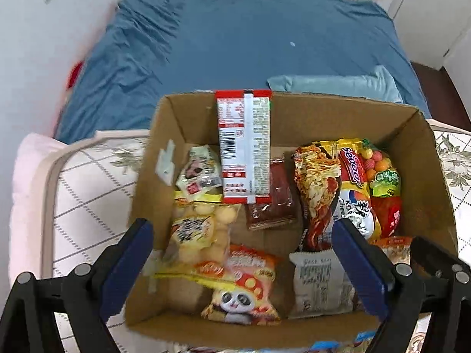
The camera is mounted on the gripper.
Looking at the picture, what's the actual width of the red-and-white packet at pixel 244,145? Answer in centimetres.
Best guess: 5.7 centimetres.
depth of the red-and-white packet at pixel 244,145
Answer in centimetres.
The red-and-white packet at pixel 244,145 sits about 27.0 centimetres away.
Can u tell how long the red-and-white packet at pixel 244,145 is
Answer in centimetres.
Somewhere around 13.7 centimetres.
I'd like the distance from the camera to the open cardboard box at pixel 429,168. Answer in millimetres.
About 229 millimetres from the camera.
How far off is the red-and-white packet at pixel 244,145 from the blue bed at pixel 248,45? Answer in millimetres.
The distance is about 757 millimetres.
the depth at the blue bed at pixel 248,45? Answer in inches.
Somewhere near 35.3 inches.
